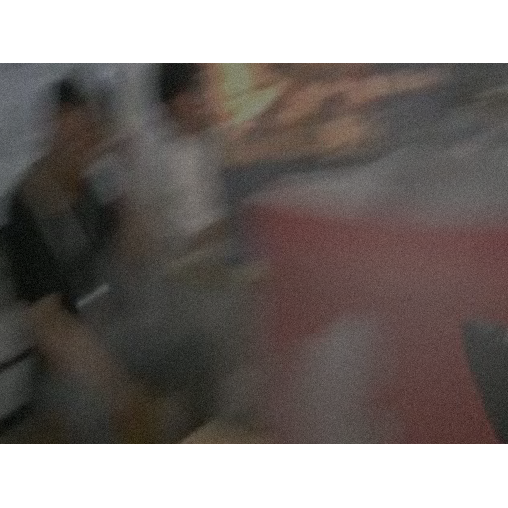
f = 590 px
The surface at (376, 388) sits 257 millimetres from the camera.
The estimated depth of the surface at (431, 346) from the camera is 239 millimetres.
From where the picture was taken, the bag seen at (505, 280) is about 214 millimetres away.
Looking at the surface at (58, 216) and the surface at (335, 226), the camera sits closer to the surface at (335, 226).
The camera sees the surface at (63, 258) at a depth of 1776 millimetres.
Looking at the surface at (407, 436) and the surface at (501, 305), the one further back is the surface at (407, 436).
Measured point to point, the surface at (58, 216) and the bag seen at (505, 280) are 1719 millimetres apart.
